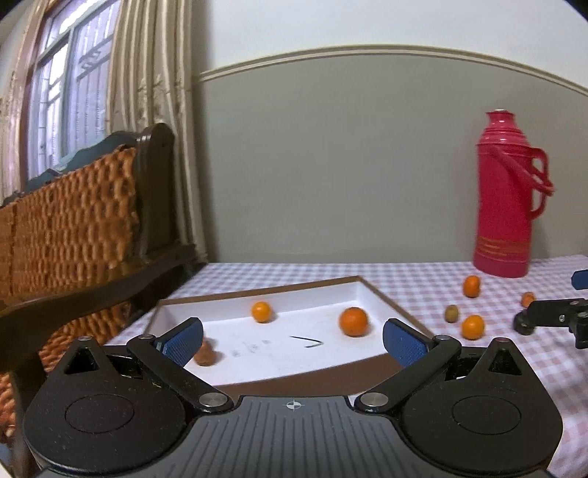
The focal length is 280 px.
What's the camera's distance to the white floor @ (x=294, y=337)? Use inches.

14.1 inches

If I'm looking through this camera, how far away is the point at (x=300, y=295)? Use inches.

16.8 inches

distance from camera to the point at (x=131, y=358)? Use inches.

3.1 inches

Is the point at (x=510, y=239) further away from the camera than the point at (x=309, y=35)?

no

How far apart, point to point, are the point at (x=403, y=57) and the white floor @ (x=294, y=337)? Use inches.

26.7 inches

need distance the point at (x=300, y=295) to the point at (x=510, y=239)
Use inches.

17.9 inches

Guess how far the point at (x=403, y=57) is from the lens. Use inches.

20.3 inches

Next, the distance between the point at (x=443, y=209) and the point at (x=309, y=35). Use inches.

22.7 inches

